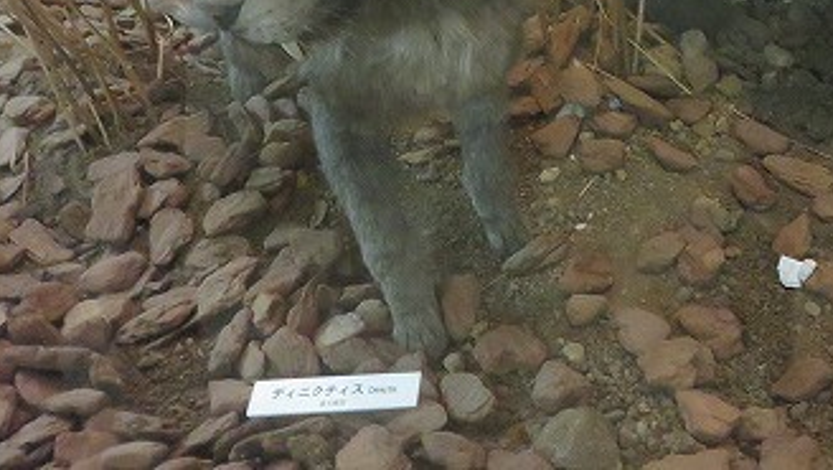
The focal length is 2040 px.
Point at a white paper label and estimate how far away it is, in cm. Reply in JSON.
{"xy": [333, 395], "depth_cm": 128.2}
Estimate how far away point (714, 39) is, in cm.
146.0
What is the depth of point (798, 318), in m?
1.39
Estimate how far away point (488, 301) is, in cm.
131.9
